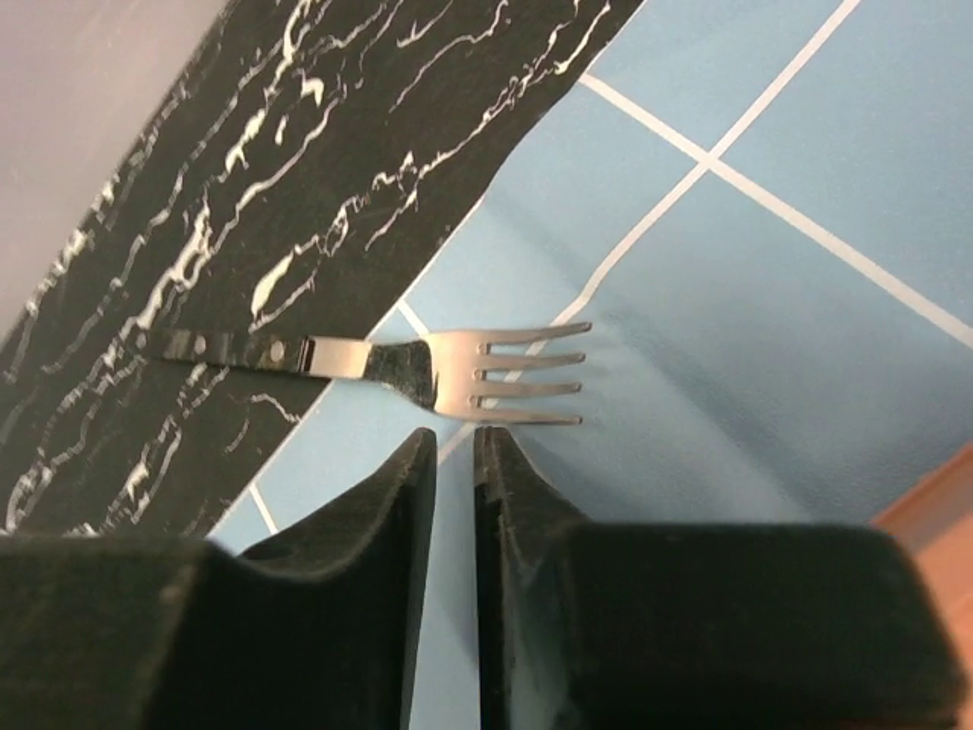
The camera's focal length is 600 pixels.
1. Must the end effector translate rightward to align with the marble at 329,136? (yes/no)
no
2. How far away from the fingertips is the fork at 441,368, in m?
The gap between the jaw tips and the fork at 441,368 is about 0.025 m.
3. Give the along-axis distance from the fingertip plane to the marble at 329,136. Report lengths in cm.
The axial distance from the jaws to the marble at 329,136 is 12.1 cm.
